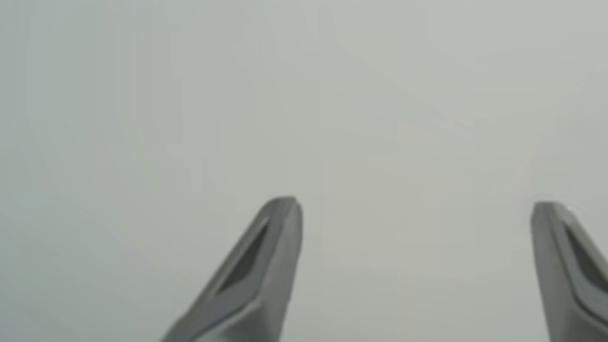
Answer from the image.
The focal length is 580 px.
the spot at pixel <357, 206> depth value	55 centimeters.
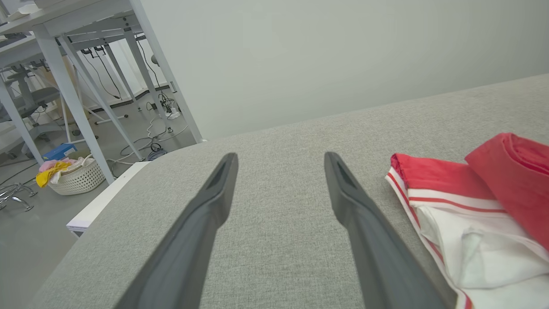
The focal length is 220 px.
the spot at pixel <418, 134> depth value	31 centimeters.
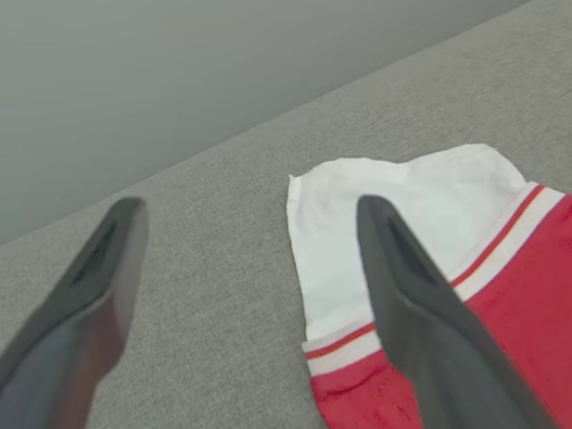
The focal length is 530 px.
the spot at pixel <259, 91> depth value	64 centimeters.
